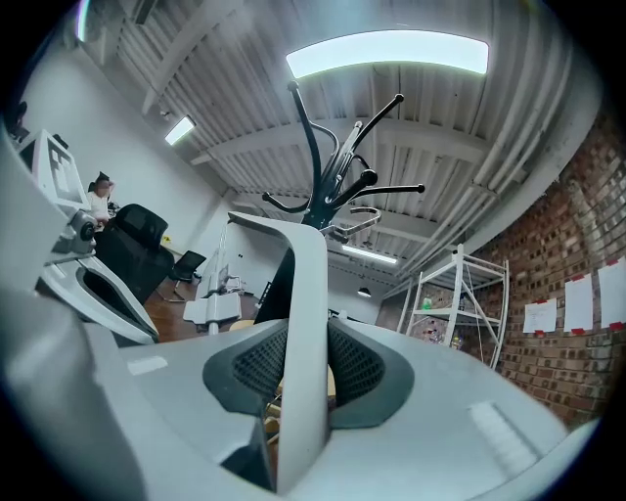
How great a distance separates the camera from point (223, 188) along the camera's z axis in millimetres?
3611

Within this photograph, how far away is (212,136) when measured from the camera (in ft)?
6.752

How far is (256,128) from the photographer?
1.749m

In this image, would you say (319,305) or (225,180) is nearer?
(319,305)

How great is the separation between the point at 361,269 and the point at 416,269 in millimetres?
1713

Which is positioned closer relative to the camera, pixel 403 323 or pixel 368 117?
pixel 368 117

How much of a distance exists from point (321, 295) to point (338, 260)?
464.2 centimetres

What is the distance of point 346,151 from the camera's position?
0.973 feet

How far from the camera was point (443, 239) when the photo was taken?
1.785m

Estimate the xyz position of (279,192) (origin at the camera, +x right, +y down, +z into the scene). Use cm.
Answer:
(-75.5, -127.5, 321.2)

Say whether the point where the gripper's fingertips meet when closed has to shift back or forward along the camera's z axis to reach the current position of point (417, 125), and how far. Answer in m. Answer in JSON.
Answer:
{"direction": "forward", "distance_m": 0.834}

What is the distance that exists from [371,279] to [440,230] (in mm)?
3159

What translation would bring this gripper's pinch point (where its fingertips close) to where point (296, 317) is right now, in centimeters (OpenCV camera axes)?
(-0.4, -0.5, -1.1)

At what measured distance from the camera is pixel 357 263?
443.5 centimetres

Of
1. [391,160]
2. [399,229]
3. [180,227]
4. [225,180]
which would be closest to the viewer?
[391,160]

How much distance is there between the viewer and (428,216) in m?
2.066

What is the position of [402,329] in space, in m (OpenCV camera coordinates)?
(2.256, 2.035, 3.082)

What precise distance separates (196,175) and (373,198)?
156.26 inches

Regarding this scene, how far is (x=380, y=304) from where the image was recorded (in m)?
4.257

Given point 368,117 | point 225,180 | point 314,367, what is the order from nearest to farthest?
point 314,367, point 368,117, point 225,180

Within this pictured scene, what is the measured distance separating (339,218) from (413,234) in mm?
1290

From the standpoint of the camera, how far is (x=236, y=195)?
393.3 cm

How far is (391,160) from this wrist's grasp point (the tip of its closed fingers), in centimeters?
206.6

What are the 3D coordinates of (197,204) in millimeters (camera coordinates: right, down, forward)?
(-2897, -1107, 3081)

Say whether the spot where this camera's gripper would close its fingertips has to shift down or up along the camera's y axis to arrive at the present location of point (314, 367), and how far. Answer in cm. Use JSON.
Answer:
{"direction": "down", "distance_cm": 2.3}

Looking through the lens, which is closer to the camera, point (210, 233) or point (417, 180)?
point (417, 180)

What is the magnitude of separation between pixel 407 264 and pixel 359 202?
1895mm
